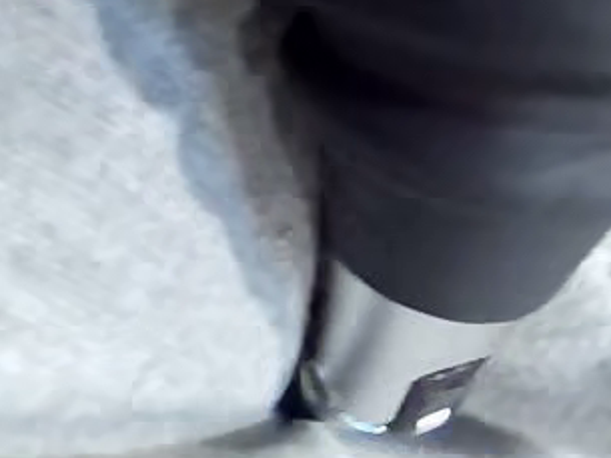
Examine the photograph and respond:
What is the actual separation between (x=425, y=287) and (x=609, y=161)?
2.3 cm

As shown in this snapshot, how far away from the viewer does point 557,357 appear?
0.090 m

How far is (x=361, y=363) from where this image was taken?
0.271 feet

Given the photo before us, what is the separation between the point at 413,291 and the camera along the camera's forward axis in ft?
0.230

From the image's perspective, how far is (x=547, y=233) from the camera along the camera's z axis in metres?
0.068

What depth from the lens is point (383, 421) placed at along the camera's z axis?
0.298 ft

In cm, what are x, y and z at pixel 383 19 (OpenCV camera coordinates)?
(0.8, -2.1, 6.0)

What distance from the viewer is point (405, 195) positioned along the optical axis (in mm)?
65

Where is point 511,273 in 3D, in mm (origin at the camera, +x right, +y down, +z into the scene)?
(22, 5, 69)

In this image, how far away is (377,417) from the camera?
0.297 ft

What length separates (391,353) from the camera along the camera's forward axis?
3.15 inches

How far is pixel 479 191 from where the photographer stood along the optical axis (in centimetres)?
6.4

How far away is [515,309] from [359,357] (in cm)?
2.1

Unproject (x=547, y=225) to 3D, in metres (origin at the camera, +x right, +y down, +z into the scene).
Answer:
(0.025, -0.001, 0.067)

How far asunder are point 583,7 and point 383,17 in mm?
17
